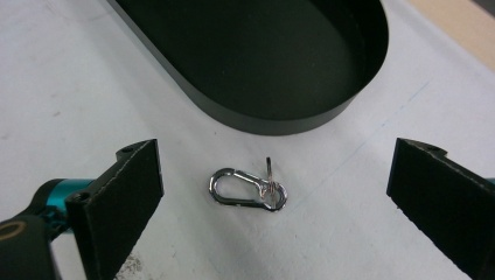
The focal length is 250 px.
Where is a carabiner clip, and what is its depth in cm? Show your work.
Position in the image: (269, 187)
Opposite edges: (214, 198), (277, 183)
Apparent size = √((277 − 214)² + (198 − 183)²) = 65 px
Real size ≈ 3.9 cm
Distance from the camera = focal length × real size / apparent size = 250 × 3.9 / 65 = 15.0 cm
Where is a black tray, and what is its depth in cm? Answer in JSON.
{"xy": [272, 61], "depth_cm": 18.9}
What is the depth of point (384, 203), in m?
0.163
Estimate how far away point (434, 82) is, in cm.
19.5
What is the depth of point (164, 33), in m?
0.193
